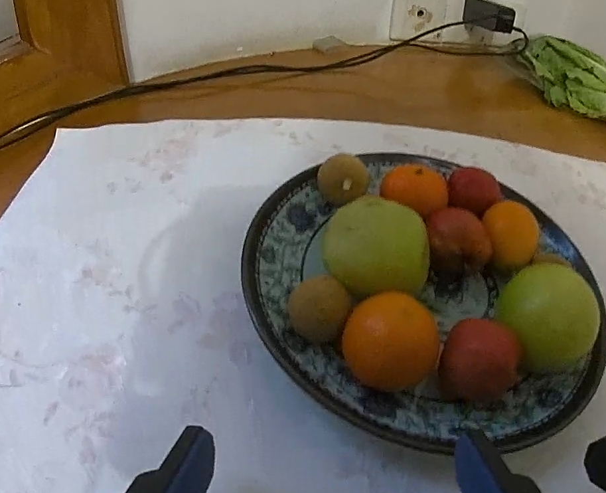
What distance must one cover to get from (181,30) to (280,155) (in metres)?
0.242

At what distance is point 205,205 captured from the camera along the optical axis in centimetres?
22.7

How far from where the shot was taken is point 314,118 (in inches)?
12.79

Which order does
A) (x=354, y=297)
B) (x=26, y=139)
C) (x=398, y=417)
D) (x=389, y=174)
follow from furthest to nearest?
(x=26, y=139)
(x=389, y=174)
(x=354, y=297)
(x=398, y=417)

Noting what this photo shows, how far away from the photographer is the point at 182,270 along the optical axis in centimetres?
19.0

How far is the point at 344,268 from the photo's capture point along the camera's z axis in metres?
0.149

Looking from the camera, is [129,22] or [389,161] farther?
[129,22]

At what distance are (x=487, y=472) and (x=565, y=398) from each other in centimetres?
8.0

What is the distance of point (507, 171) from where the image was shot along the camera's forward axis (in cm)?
27.5

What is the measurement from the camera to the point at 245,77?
39.4 cm

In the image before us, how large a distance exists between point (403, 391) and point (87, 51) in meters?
0.409

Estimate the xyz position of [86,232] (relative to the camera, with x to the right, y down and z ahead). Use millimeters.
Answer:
(-124, -13, 211)

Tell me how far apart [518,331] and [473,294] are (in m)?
0.047

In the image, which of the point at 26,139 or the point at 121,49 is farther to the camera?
the point at 121,49

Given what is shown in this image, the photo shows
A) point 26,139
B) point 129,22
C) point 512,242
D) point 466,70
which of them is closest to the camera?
point 512,242

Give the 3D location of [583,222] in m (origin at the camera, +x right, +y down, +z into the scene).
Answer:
(0.195, -0.026, 0.238)

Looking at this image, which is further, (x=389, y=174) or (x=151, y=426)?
(x=389, y=174)

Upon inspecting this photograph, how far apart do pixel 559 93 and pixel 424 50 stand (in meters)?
0.183

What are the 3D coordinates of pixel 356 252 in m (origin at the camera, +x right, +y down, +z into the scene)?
(0.019, 0.002, 0.147)

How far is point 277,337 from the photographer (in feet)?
0.475

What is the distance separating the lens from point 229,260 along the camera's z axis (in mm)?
195

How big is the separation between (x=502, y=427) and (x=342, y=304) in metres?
0.076

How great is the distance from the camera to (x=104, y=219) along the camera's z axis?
0.719 ft
